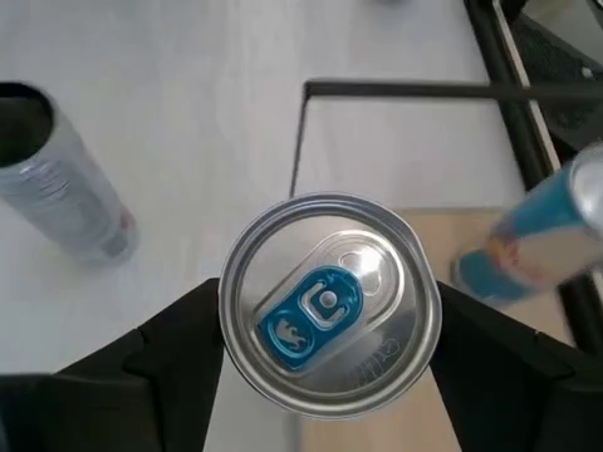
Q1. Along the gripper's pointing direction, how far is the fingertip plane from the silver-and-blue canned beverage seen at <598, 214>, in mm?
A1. Roughly 79 mm

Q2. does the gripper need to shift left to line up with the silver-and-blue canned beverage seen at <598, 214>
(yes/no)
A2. No

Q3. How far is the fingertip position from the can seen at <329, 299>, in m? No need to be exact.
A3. Roughly 0.02 m

